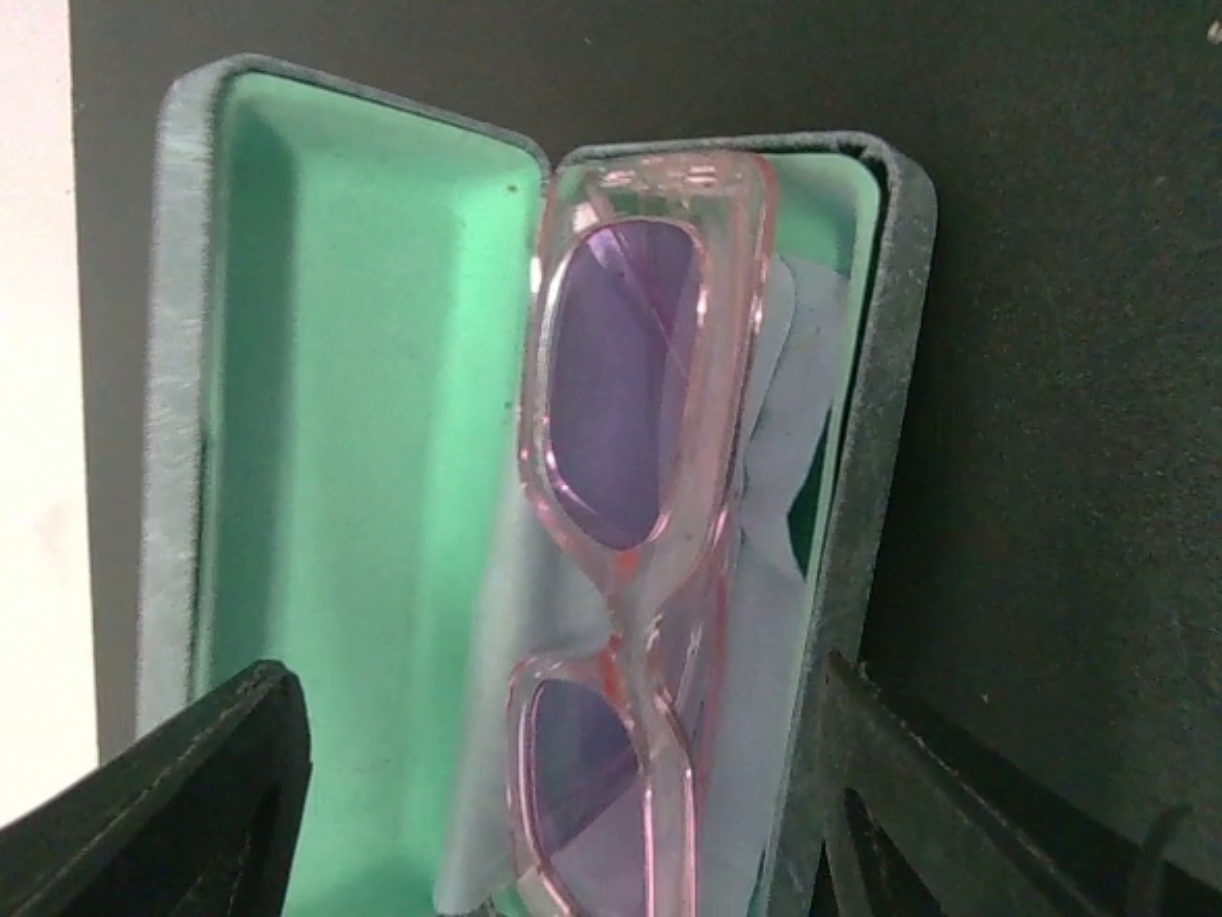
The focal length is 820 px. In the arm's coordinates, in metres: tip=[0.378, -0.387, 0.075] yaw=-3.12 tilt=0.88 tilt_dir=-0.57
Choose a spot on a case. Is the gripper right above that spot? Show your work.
Case: pixel (343, 231)
Spot straight below the gripper: (787, 632)
Offset right in the picture: about -0.048 m
Offset up in the picture: about 0.064 m
Picture right, in the arm's axes = (cos(yaw), sin(yaw)) = (cos(-3.12), sin(-3.12)) = (-1.000, -0.022)
Picture up, in the arm's axes = (-sin(yaw), cos(yaw)) = (0.022, -1.000)
Move = offset right * picture right + offset up * picture up = -0.048 * (-1.000, -0.022) + 0.064 * (0.022, -1.000) = (0.049, -0.063) m
Target = tip + move = (0.378, -0.387) + (0.049, -0.063) = (0.427, -0.450) m
Distance to move = sqrt(0.049^2 + (-0.063)^2) = 0.080 m
Lined up (within 0.02 m)? 0.080 >= 0.02, so no
